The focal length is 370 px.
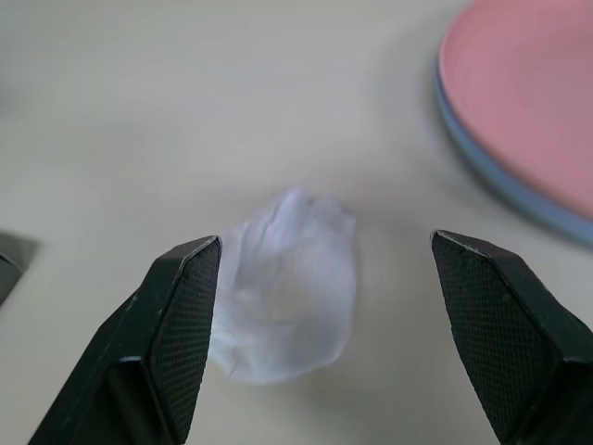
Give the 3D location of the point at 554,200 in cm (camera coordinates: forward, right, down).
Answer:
(14.0, 10.1, -0.7)

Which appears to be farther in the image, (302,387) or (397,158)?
(397,158)

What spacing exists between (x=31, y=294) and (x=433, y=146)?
215 mm

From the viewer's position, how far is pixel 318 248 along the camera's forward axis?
167 mm

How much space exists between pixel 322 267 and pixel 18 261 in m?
0.161

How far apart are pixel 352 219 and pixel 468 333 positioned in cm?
9.5

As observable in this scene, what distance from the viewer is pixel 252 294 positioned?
0.525 feet

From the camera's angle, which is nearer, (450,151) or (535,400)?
(535,400)

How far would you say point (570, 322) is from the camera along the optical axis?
0.198 ft

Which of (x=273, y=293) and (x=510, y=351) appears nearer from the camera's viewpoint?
(x=510, y=351)

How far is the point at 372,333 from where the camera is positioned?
0.140m

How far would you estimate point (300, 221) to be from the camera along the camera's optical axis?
17.7cm

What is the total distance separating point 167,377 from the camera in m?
0.063

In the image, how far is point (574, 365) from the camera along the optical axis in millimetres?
56

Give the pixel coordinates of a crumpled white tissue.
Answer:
[287, 287]

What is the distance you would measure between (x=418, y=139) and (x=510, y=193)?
0.173ft

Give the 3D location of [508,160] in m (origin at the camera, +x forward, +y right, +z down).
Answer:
(0.153, 0.090, -0.025)

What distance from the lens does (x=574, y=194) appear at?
0.140 meters
